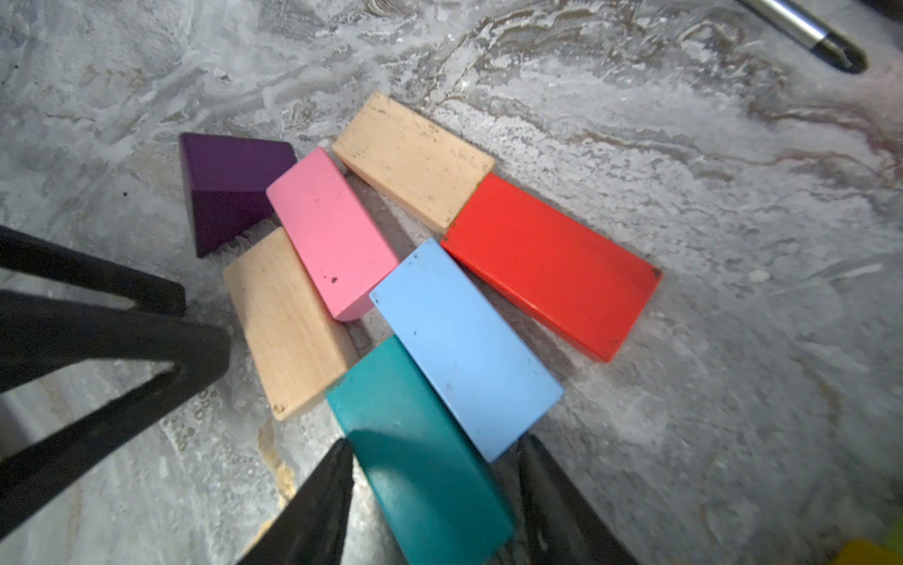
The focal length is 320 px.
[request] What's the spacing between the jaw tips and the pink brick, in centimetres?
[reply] 6.8 cm
